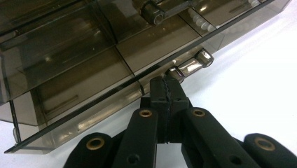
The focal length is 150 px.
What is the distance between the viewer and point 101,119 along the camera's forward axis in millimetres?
97

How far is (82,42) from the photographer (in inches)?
3.20

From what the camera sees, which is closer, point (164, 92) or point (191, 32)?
point (164, 92)

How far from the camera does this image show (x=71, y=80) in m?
0.125

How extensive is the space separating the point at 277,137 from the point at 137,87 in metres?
0.097

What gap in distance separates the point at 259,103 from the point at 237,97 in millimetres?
15

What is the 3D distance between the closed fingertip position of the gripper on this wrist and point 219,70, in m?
0.052

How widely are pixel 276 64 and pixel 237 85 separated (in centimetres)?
3.9

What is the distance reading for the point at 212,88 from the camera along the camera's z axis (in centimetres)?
11.7

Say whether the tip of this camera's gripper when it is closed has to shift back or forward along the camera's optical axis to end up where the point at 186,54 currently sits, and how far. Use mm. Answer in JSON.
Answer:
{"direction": "back", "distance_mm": 19}

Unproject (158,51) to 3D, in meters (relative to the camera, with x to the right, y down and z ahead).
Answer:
(0.009, -0.028, 0.129)

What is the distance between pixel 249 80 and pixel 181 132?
79mm

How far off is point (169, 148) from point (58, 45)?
90mm

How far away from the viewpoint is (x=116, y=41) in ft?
0.306

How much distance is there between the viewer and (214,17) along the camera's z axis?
0.134m

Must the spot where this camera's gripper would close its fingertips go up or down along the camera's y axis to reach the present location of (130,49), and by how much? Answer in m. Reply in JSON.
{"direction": "up", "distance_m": 0.037}

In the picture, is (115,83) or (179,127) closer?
(179,127)

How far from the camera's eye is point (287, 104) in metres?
0.107

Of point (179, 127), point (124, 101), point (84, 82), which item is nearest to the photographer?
point (179, 127)

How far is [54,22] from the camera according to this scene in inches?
2.58

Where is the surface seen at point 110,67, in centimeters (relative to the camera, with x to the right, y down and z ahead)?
(-3.0, -1.3, 11.9)

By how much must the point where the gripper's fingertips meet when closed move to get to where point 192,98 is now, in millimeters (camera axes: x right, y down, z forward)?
(23, 4, 1)

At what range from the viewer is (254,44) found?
0.130 m

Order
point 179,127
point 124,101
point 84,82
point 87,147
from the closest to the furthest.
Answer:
point 87,147 < point 179,127 < point 124,101 < point 84,82

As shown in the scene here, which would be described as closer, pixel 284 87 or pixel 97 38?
pixel 97 38

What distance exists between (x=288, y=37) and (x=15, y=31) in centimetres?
18.8

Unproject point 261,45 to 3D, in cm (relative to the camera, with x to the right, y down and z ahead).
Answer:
(9.6, -3.3, 12.9)
